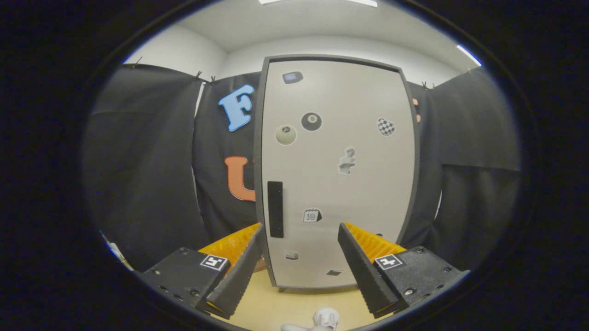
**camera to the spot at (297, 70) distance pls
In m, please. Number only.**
0.299

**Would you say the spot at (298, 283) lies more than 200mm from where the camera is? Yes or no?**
Yes

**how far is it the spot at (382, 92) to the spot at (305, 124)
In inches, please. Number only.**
8.7

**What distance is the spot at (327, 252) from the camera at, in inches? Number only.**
13.4

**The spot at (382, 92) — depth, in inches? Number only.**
11.0

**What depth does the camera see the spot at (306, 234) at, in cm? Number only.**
33.8

